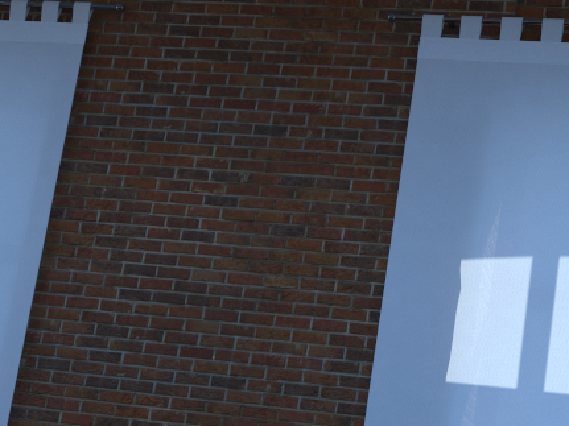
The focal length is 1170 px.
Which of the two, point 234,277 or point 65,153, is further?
point 65,153

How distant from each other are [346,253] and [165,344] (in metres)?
1.02

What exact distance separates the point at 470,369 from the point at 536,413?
0.37 meters

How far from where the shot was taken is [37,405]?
604 centimetres

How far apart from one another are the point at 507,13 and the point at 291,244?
1591mm

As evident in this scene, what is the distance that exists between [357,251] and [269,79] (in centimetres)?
106

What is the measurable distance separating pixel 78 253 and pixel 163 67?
3.55ft

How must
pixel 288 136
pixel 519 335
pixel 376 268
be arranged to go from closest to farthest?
pixel 519 335 → pixel 376 268 → pixel 288 136

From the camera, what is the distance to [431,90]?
19.2 ft

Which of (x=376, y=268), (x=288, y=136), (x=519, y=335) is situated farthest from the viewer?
(x=288, y=136)

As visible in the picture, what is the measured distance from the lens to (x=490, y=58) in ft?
19.1

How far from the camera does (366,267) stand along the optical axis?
5742 mm

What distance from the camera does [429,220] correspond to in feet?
18.5

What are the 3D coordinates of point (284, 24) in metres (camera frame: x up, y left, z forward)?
(0.97, -0.01, 6.32)

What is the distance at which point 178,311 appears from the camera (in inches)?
235

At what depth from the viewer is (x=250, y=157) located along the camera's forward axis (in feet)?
20.1

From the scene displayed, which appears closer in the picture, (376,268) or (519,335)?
(519,335)

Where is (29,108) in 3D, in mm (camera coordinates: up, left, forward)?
(533, 1327, 6521)

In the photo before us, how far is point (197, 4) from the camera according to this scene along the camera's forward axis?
6511mm

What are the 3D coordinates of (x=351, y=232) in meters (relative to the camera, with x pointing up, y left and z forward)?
(-0.10, -0.33, 5.83)

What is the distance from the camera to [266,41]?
6313mm

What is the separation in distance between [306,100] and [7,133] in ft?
5.31
